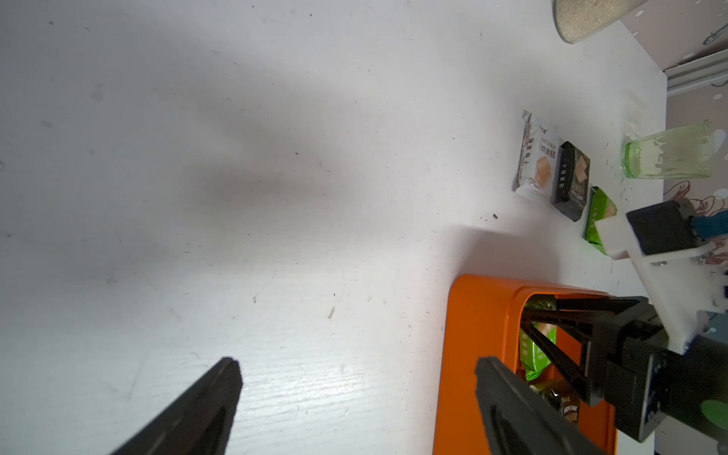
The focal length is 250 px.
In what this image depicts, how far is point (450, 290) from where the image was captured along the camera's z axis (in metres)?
0.226

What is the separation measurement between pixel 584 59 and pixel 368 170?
14.93 inches

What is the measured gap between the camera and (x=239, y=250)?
14.8 centimetres

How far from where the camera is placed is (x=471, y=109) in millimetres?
240

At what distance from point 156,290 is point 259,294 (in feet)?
0.164

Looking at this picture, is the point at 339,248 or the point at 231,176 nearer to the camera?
the point at 231,176

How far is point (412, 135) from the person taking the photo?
0.208 metres

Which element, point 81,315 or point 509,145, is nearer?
point 81,315

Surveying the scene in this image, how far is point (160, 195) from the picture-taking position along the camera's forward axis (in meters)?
0.130

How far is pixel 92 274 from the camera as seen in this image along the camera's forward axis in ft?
0.389

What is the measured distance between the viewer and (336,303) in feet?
0.577

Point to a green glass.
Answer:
(670, 151)

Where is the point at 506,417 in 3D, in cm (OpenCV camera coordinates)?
(4.5, 5.6, 7.9)

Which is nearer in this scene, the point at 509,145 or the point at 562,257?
the point at 509,145

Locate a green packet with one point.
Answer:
[537, 355]

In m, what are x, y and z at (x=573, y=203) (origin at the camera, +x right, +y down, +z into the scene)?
(0.251, -0.022, 0.301)

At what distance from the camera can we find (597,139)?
1.199ft

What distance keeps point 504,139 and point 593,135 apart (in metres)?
0.208

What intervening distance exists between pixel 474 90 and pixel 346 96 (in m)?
0.139
